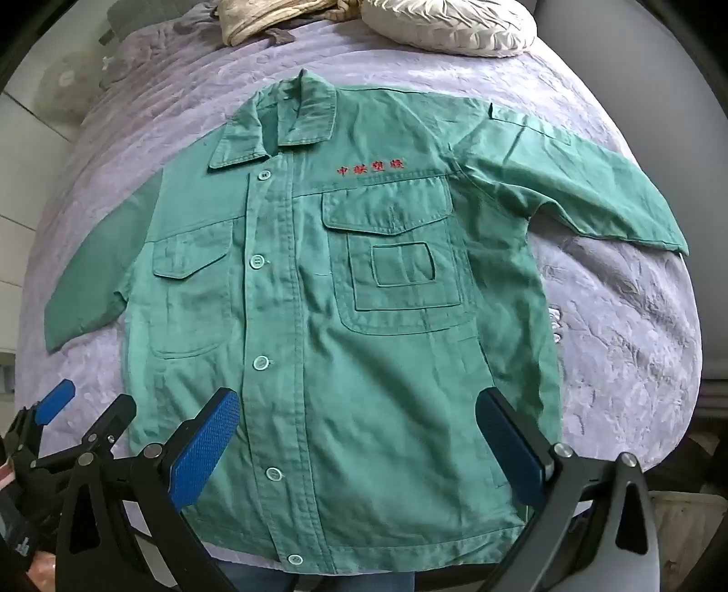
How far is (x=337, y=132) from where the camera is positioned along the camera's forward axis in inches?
11.49

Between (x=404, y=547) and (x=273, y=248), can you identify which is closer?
(x=404, y=547)

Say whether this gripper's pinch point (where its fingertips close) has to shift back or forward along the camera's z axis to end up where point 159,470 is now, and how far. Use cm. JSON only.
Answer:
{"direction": "back", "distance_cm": 7.6}

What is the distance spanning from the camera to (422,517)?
183 millimetres

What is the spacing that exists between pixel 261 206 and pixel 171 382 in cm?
22.7

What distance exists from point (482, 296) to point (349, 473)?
0.20 meters

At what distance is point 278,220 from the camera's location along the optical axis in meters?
0.28

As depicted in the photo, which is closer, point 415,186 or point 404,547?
point 404,547

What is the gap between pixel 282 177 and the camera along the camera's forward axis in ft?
0.96

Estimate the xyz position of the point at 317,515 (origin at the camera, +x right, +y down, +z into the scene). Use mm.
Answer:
(-39, 183, 196)

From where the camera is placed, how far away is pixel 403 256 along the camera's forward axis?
0.26 meters

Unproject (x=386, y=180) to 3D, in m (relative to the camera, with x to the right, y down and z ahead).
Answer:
(0.026, -0.134, 0.272)

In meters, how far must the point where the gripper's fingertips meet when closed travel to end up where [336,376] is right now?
0.11

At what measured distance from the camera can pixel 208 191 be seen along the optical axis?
0.30 metres

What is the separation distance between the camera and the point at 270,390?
0.23 metres

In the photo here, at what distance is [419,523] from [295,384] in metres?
0.17

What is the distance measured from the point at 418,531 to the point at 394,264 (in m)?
0.25

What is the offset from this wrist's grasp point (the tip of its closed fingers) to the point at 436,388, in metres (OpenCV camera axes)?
(0.062, 0.030, 0.092)

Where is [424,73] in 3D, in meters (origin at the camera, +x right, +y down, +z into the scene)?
(0.100, -0.369, 0.315)

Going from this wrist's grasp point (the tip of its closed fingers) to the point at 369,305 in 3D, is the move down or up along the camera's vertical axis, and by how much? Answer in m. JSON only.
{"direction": "up", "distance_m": 0.039}

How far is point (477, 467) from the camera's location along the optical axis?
0.19 meters

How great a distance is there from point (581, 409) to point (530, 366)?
0.09m

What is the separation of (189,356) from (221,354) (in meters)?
0.05

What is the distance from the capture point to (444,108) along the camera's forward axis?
0.28 meters
